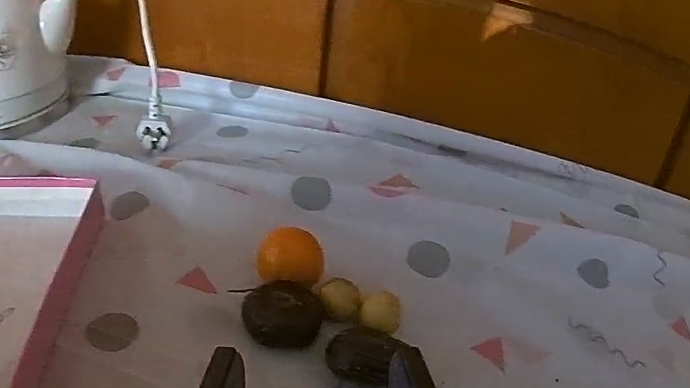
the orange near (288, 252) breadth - 38 mm
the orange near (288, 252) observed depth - 284 mm
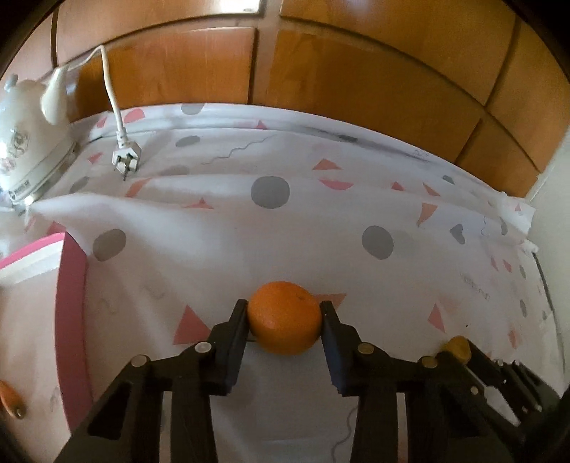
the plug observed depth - 166 mm
